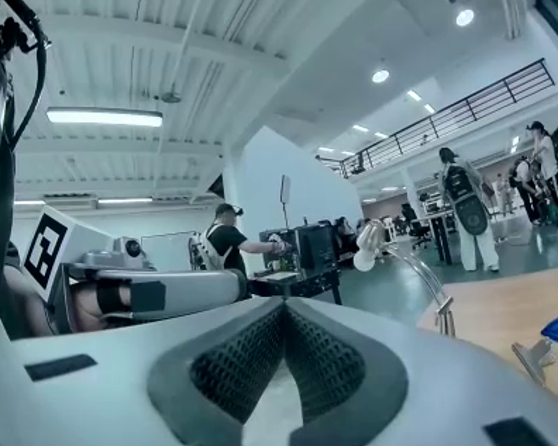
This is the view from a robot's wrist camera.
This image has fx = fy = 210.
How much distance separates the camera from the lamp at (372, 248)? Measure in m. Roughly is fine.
About 0.4 meters
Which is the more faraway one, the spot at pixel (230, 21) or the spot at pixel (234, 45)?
The spot at pixel (234, 45)
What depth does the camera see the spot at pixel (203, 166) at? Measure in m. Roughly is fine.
About 4.1 meters
